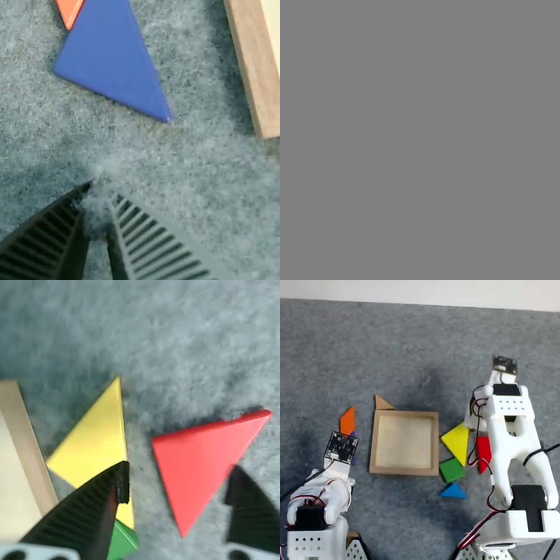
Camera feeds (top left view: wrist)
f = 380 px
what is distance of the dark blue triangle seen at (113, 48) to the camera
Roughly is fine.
Around 13 centimeters
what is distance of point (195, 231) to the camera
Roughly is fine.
Around 13 centimeters
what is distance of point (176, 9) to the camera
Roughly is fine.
Around 14 centimeters
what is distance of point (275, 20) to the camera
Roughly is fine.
Around 14 centimeters
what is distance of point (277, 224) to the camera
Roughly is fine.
Around 13 centimeters
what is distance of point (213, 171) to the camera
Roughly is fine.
Around 14 centimeters
